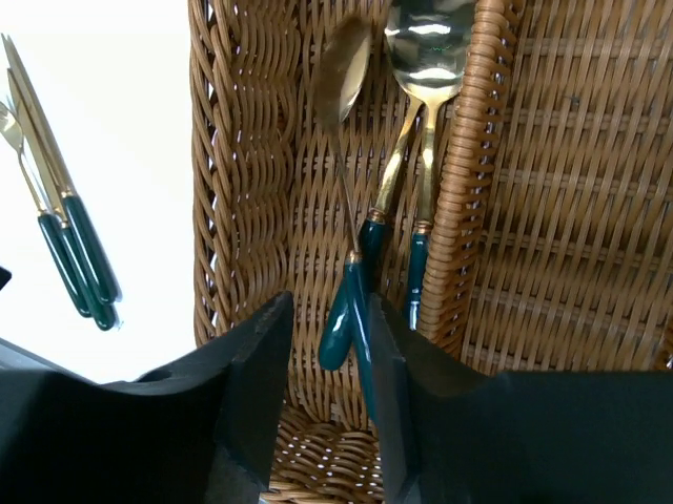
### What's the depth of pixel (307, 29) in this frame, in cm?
Estimated at 18.6 cm.

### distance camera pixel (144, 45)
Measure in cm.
I'd estimate 23.3 cm.

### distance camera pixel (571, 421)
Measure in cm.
About 3.1 cm from the camera.

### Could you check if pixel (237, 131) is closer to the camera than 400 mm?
yes

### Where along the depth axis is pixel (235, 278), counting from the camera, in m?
Pixel (235, 278) sits about 0.188 m away.

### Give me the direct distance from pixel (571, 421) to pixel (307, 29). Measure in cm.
19.4 cm

